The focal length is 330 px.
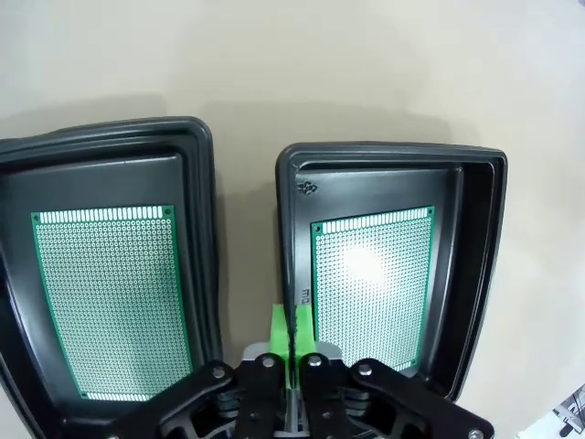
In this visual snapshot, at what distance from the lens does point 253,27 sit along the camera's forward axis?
0.141 meters

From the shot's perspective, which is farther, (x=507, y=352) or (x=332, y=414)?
(x=507, y=352)

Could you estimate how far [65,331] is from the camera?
0.481ft

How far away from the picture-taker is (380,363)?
109 millimetres

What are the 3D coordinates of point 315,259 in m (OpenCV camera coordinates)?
(0.011, 0.018, 0.166)

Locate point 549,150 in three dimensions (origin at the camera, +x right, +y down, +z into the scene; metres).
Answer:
(0.218, -0.062, 0.214)

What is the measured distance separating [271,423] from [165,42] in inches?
6.34

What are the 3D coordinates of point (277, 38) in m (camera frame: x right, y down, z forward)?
(-0.008, -0.091, 0.145)

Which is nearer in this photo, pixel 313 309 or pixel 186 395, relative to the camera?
pixel 186 395

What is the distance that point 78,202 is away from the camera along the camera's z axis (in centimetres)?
13.5

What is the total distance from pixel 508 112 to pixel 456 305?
143 millimetres

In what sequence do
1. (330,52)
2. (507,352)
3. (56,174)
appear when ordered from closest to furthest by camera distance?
1. (56,174)
2. (330,52)
3. (507,352)

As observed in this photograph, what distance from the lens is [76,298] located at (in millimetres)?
145

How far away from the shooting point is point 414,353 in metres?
0.209

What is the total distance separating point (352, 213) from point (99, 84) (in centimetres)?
14.2

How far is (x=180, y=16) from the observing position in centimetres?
13.0

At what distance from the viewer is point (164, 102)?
139 mm

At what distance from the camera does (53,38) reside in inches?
4.48

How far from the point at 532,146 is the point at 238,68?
22.4cm

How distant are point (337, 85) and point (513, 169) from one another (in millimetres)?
151

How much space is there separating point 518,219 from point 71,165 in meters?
0.297

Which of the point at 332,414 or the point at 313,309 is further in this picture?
the point at 313,309

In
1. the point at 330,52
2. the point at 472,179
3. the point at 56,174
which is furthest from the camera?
the point at 472,179
